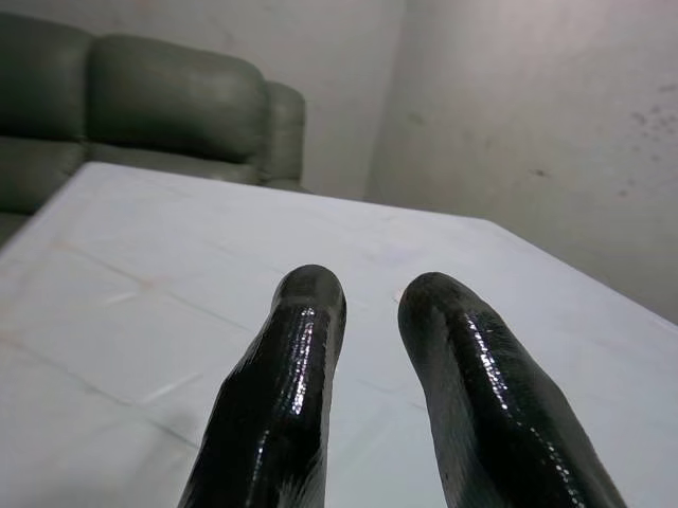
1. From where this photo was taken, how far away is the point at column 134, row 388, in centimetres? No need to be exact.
25
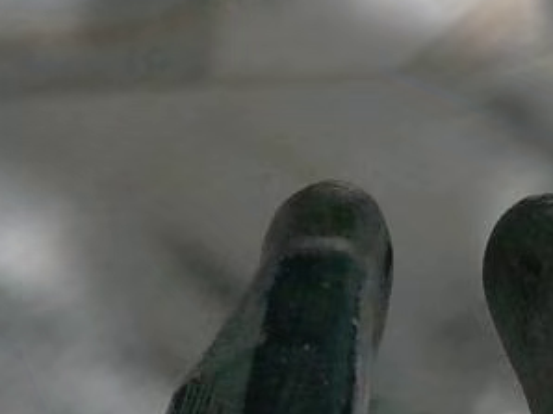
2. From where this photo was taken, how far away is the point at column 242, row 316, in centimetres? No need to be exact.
7
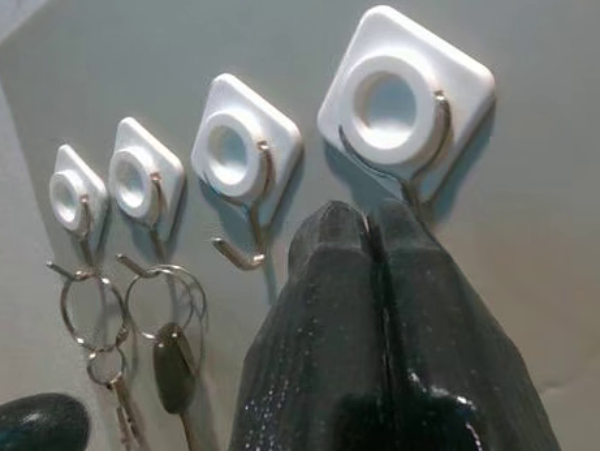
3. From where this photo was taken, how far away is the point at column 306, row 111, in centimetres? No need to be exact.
16
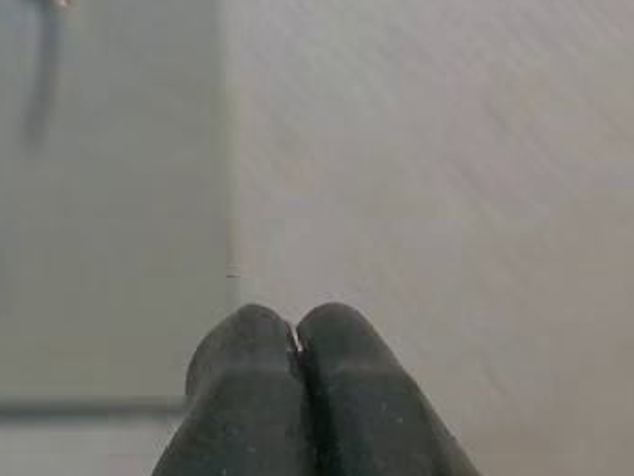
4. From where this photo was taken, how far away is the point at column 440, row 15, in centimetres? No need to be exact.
28
